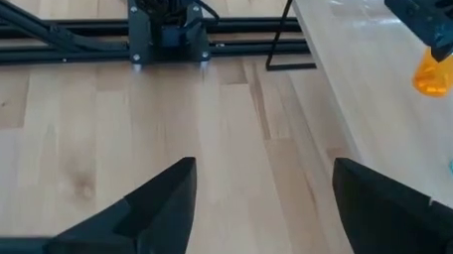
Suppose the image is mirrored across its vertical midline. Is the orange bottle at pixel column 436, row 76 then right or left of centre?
left
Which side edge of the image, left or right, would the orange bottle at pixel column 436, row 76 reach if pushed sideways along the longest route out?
left
